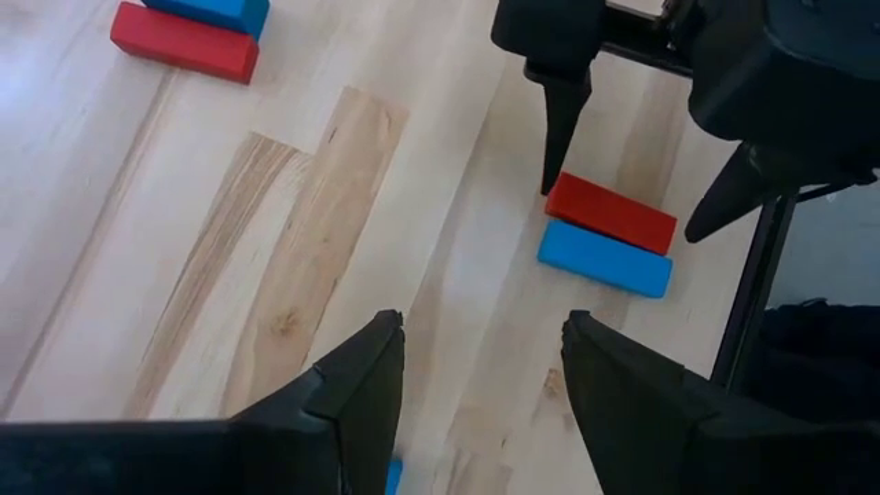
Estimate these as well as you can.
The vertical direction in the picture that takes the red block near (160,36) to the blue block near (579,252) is down.
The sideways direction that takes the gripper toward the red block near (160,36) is left.
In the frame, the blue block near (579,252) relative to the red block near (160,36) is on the right.
